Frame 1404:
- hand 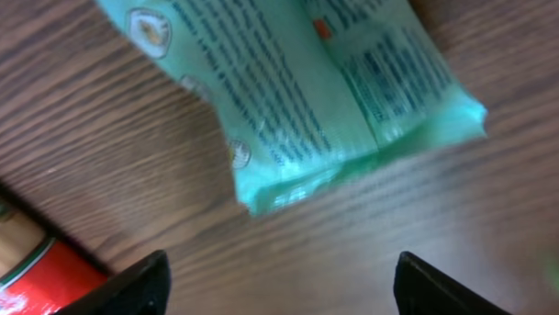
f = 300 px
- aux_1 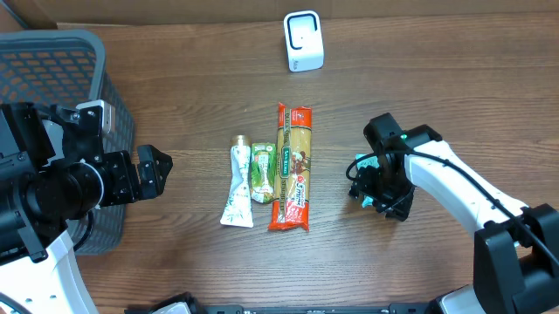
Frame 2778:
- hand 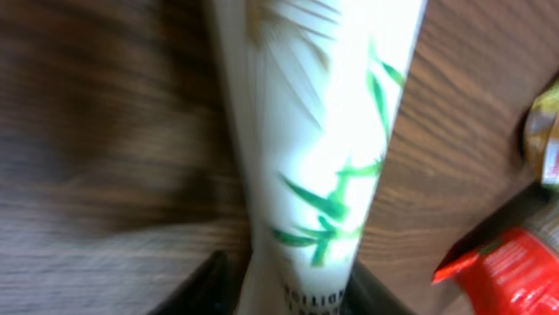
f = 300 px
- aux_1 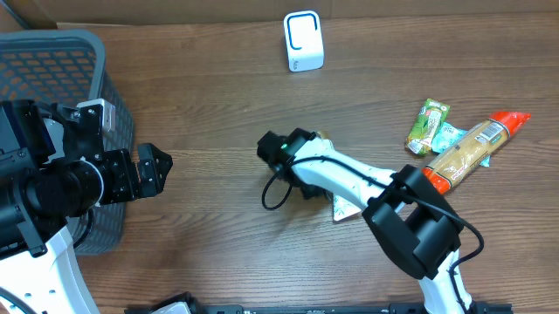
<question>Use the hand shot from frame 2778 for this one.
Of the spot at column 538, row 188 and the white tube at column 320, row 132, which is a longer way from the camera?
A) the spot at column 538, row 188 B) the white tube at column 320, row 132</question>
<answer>A</answer>
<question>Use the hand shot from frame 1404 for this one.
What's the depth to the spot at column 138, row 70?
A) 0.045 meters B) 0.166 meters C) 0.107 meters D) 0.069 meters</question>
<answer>C</answer>
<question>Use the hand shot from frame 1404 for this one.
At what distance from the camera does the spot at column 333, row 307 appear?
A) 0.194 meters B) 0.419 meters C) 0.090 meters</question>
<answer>A</answer>
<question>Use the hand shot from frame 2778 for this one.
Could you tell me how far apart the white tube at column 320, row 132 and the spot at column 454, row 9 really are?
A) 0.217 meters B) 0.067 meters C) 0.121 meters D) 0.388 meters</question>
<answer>C</answer>
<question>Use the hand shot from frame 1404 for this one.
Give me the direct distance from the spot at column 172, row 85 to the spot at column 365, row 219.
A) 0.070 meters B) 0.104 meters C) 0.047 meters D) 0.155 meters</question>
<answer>B</answer>
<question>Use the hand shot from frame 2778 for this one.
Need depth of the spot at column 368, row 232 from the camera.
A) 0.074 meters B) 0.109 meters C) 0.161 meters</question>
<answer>C</answer>
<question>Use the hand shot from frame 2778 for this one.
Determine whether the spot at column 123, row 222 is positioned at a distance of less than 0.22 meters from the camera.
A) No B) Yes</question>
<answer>B</answer>
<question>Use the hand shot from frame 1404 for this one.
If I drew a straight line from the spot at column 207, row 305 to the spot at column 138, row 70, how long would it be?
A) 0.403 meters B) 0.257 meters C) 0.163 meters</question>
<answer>C</answer>
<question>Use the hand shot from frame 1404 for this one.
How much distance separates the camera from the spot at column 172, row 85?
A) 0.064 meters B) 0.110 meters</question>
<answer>B</answer>
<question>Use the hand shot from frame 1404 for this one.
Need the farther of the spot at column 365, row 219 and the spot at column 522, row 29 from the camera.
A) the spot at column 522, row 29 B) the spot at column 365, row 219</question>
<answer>B</answer>
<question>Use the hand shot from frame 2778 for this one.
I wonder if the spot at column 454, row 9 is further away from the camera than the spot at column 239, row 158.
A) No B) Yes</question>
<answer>B</answer>
